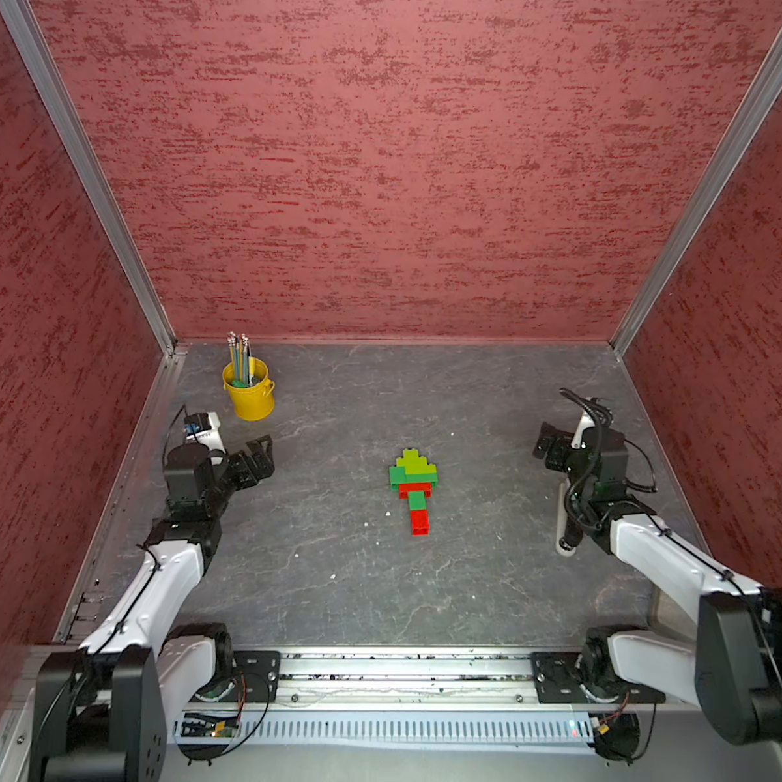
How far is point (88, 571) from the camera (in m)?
0.913
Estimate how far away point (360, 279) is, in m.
1.101
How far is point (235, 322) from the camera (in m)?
1.210
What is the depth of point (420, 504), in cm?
91.7
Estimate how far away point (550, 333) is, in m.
1.246
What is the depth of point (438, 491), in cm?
96.5
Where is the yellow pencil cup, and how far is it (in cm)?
(253, 395), 101.4 cm
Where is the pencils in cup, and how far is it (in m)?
(240, 359), 1.003 m
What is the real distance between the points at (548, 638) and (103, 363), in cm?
100.1
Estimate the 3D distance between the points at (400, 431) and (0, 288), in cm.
75.8
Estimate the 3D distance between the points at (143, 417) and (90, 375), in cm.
22.9
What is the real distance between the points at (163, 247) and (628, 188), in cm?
98.6
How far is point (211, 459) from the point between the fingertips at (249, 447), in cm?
18.3
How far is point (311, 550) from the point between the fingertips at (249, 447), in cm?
22.8
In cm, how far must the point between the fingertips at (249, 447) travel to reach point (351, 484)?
23.1
